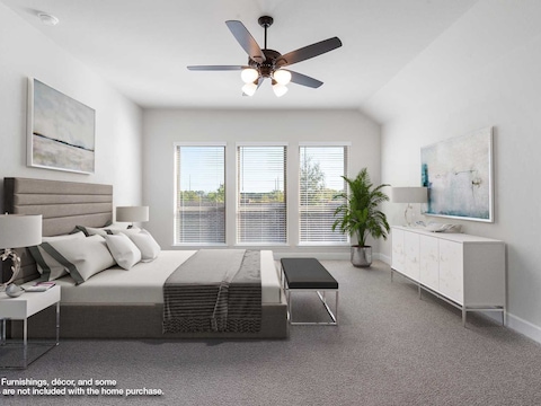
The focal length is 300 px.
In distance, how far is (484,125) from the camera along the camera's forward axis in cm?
328

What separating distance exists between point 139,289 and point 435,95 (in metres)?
4.36

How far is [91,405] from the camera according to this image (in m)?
1.78

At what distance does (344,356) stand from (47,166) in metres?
3.33

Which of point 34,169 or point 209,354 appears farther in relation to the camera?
point 34,169

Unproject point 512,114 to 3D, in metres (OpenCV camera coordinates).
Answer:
(2.30, -0.84, 2.92)

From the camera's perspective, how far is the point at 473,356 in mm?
2388

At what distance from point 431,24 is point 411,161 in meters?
2.25

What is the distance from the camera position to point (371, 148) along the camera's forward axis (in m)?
5.93

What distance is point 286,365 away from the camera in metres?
2.22

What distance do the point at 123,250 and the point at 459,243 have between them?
133 inches

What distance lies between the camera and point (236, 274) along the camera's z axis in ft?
9.44

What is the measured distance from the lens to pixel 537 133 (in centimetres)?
266

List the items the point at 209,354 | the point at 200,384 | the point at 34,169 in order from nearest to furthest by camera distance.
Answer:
1. the point at 200,384
2. the point at 209,354
3. the point at 34,169

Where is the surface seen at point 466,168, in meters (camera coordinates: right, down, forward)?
(2.25, -0.40, 3.52)

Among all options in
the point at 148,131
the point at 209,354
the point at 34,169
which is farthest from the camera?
the point at 148,131

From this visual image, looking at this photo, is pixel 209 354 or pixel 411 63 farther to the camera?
pixel 411 63

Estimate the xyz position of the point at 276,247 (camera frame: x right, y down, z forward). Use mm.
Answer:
(109, 867, 5830)

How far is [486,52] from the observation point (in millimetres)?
3037

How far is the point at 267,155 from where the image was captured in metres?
5.89

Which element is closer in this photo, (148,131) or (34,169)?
(34,169)

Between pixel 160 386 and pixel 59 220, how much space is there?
6.92ft

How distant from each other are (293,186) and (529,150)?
3656 millimetres
